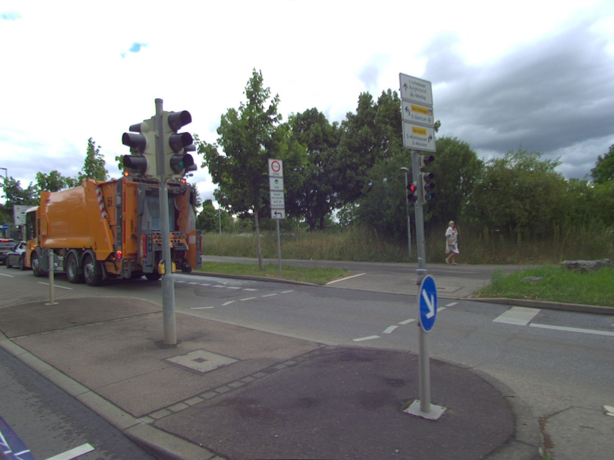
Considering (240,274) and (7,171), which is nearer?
(240,274)

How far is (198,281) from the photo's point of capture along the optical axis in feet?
43.2

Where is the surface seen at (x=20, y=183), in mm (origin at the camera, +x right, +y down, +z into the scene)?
(-26202, -4156, 34136)

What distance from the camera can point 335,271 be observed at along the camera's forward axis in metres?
14.1

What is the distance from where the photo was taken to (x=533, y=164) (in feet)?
52.6

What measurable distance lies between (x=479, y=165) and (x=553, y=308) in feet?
36.8

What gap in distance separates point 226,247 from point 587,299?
20378 mm

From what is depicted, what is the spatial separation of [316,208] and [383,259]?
34.3 ft

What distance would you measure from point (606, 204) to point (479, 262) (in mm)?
6014

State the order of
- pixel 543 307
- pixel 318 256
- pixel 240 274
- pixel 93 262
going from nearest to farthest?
pixel 543 307 < pixel 93 262 < pixel 240 274 < pixel 318 256

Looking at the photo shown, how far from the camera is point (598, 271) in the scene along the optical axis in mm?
9400

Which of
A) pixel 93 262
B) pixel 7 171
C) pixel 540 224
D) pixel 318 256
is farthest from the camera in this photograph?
pixel 7 171

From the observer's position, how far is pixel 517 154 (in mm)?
16141

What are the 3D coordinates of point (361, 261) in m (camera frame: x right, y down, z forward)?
(2.48, 1.40, 17.75)

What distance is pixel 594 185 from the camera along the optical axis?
17.0 metres

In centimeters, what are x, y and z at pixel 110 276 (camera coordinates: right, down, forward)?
(-647, 149, 1239)

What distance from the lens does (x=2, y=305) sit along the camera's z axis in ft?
28.4

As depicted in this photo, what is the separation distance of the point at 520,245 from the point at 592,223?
3121 mm

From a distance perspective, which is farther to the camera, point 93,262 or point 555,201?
point 555,201

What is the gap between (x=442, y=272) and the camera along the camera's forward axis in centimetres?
1269

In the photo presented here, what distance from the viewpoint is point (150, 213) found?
1154 cm

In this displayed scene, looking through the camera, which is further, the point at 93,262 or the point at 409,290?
the point at 93,262

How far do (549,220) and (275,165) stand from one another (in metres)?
10.8
